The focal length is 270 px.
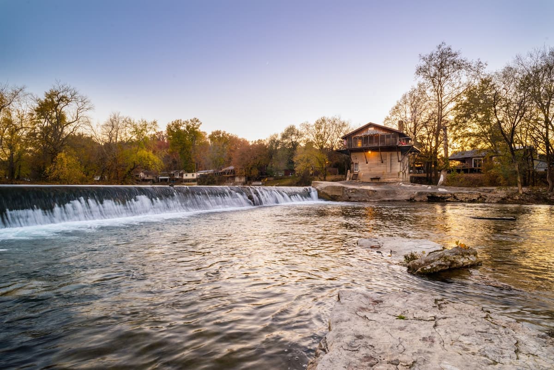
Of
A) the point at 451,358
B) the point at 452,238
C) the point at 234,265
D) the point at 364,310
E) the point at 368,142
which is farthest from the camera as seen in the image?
the point at 368,142

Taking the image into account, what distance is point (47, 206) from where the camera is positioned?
11930 millimetres

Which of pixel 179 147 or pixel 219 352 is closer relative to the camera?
pixel 219 352

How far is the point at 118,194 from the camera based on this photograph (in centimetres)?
1503

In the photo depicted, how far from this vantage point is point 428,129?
1404 inches

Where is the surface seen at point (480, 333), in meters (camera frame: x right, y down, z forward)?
(1.81, 1.32, 2.43)

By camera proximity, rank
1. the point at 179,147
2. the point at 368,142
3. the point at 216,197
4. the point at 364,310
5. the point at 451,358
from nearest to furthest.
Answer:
the point at 451,358, the point at 364,310, the point at 216,197, the point at 368,142, the point at 179,147

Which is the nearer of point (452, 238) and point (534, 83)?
point (452, 238)

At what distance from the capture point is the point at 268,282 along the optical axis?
454cm

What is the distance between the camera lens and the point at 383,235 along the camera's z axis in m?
8.80

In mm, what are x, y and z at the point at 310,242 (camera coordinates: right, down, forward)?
(945, 1652, 7848)

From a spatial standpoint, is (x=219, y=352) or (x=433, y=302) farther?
(x=433, y=302)

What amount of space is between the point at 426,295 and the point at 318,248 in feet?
11.9

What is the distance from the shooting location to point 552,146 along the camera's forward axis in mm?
23047

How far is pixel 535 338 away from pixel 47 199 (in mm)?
15772

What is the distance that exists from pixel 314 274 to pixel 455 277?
2.40m

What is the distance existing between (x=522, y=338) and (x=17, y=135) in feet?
144

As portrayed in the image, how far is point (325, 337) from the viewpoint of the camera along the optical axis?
2.55 m

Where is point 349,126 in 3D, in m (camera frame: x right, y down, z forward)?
(14.48, -11.58, 54.59)

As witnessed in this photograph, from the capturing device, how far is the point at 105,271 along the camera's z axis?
5047 millimetres

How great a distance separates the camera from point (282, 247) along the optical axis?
7.20m

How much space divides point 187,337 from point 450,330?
8.26 feet

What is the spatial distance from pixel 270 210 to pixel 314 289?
13.9m
